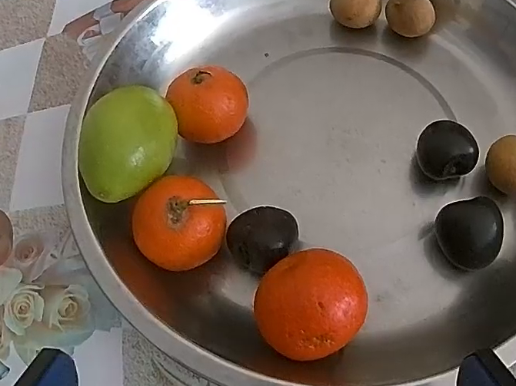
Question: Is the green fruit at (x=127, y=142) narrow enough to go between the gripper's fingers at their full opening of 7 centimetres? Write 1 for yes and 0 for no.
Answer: 1

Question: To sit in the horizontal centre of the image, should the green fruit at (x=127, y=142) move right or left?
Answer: Right

